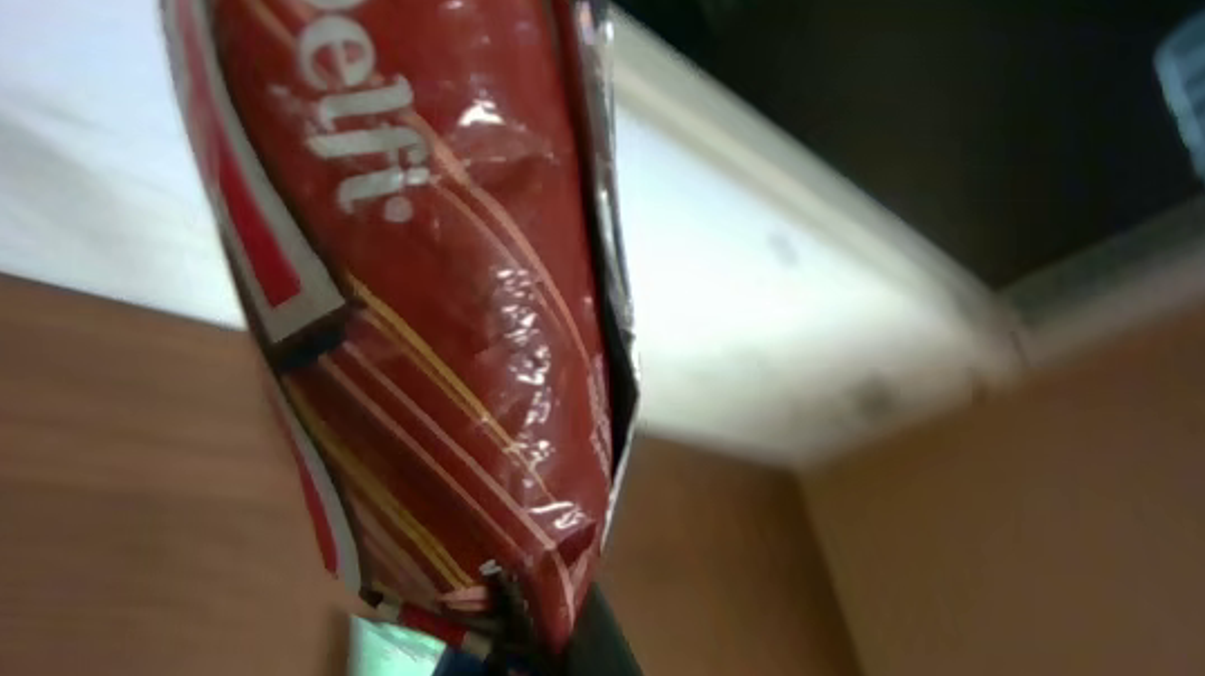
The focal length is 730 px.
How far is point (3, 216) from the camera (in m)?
0.49
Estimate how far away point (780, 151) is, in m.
0.62
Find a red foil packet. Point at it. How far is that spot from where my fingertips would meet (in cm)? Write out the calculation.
Where the fingertips would meet: pixel (539, 600), depth ≈ 9.5 cm
Red foil packet: pixel (431, 274), depth ≈ 7.0 cm
Ahead = object depth − fingertip depth = 7.0 − 9.5 = -2.5 cm
Right of the fingertips ≈ -1.0 cm
Down from the fingertips ≈ -4.0 cm
Straight-line distance = √(ahead² + right² + down²) = √((-2.5)² + (-1.0)² + (-4.0)²) = 4.8 cm
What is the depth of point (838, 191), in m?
0.68
